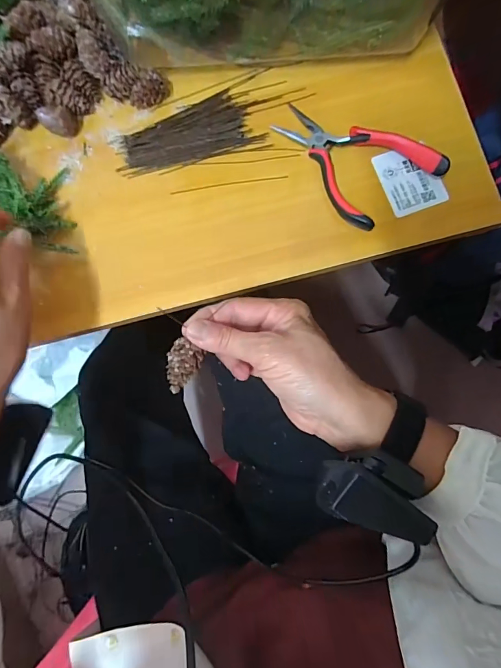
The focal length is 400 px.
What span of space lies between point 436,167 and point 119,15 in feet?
0.90

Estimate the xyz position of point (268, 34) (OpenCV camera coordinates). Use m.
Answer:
(0.016, -0.261, 0.345)

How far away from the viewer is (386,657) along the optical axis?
0.763ft

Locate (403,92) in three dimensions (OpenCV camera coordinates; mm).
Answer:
(135, -213, 349)

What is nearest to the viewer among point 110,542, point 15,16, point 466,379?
point 15,16

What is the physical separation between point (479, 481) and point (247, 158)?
0.30 meters

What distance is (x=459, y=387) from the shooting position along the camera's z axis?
80.4cm

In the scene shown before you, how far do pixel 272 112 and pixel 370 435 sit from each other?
28.6 cm

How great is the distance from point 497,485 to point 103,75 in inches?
16.82

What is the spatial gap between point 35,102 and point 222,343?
0.933ft

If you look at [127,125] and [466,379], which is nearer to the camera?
[127,125]

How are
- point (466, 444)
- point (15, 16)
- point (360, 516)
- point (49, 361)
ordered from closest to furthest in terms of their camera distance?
point (360, 516) < point (466, 444) < point (15, 16) < point (49, 361)

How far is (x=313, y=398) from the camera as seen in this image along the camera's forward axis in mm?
244

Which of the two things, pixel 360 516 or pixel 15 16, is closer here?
pixel 360 516

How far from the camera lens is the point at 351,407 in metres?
0.24

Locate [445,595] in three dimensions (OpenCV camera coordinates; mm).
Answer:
(124, 166, 251)

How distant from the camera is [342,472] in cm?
22.2

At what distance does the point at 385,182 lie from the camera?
1.126 ft

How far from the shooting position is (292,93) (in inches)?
13.99

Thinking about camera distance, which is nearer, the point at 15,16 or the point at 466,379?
the point at 15,16

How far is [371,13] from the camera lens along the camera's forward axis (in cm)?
30.3

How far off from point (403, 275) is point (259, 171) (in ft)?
1.74

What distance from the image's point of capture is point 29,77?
0.34 m
